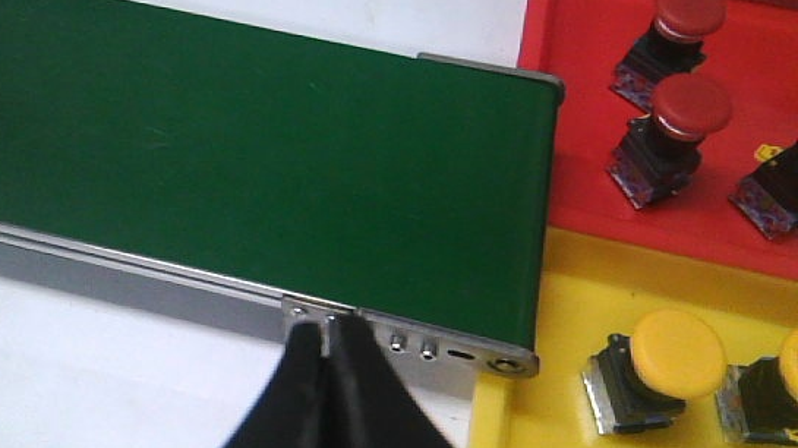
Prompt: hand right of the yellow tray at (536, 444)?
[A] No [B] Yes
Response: [A] No

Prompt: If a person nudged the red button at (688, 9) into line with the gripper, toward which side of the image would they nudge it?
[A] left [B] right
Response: [A] left

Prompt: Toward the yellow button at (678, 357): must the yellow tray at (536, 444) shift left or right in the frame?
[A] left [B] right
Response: [B] right

